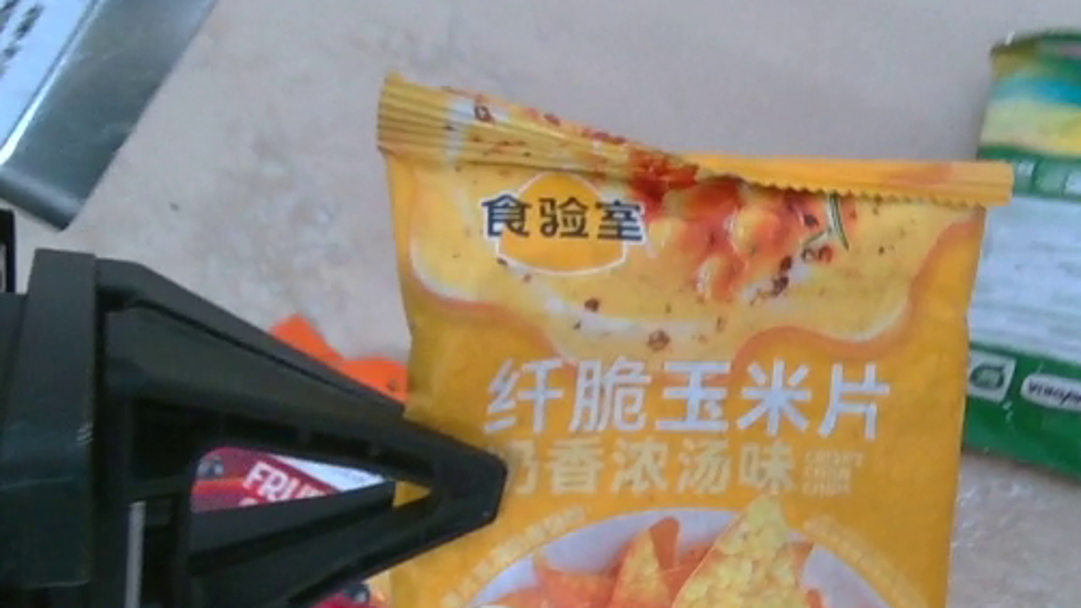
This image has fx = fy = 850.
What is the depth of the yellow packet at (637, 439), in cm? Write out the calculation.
True size: about 12.3 cm
Edge pixels: (408, 408), (956, 484)
Size in pixels = sqrt((956 - 408)^2 + (484 - 408)^2) = 553 px
Depth = focal length * true size / size in pixels = 850 * 12.3 / 553 = 18.9 cm
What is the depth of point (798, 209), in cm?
17.2
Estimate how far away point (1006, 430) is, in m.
0.277
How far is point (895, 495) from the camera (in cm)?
19.0
